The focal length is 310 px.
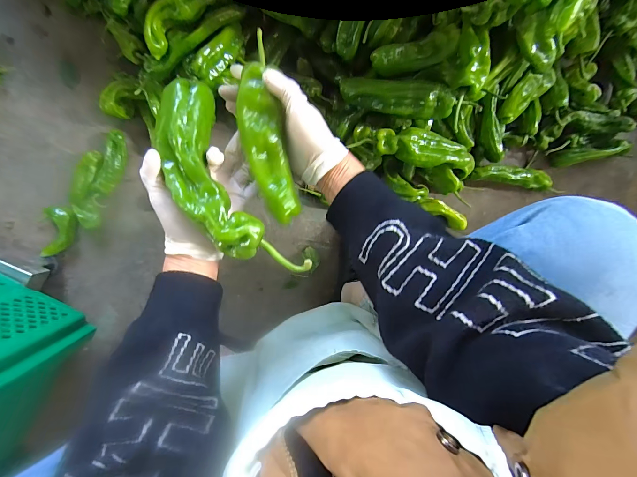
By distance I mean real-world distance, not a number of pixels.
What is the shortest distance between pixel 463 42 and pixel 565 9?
0.120 metres

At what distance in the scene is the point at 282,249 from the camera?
0.683 metres

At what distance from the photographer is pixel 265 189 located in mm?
341

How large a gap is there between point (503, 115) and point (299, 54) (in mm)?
408

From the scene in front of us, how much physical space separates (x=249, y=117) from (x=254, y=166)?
5.3 centimetres

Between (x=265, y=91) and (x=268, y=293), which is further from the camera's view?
(x=268, y=293)

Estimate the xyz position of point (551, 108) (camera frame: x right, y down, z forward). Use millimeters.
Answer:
(478, -266, 626)

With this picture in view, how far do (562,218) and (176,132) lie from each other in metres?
0.387

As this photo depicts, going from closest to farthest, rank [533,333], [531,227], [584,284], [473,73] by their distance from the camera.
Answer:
[533,333]
[584,284]
[531,227]
[473,73]

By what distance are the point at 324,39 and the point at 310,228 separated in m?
0.355

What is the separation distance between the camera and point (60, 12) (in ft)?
2.063

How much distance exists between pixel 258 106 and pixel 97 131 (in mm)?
544

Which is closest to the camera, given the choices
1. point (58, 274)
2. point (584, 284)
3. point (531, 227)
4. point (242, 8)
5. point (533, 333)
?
point (533, 333)

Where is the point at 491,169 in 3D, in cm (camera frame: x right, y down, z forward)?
(36.1, -14.4, 63.8)

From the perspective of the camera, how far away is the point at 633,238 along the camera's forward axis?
265 millimetres

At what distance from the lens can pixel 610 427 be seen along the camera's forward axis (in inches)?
4.09

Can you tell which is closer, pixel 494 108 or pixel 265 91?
pixel 265 91

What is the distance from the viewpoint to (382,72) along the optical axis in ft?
1.656

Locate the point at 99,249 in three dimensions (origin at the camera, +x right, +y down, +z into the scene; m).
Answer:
(-0.483, 0.023, 0.673)

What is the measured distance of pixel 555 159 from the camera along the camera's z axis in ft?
2.205

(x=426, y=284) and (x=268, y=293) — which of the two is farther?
(x=268, y=293)

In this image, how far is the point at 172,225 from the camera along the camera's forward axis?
0.341 meters

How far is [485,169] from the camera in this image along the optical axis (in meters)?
0.635
